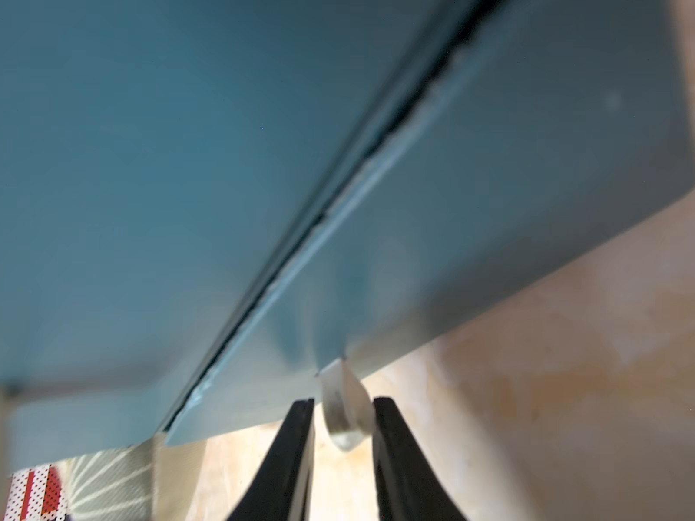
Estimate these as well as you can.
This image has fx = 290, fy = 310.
### How far are the bottom handle at (344, 424) and point (450, 450) from each other? Reply in plain English.
The real-world distance between the bottom handle at (344, 424) and point (450, 450) is approximately 0.045 m.

### How far are point (637, 340) and point (473, 498) from each other? Reply in plain English.
The real-world distance between point (637, 340) and point (473, 498) is approximately 0.066 m.

### How far are point (623, 273) and point (541, 386) from each other? Reply in plain English.
The real-world distance between point (623, 273) and point (541, 386) is approximately 0.034 m.

### How far are point (61, 145) and point (4, 337) from each other? Reply in plain English.
The real-world distance between point (61, 145) and point (4, 337) is approximately 0.035 m.

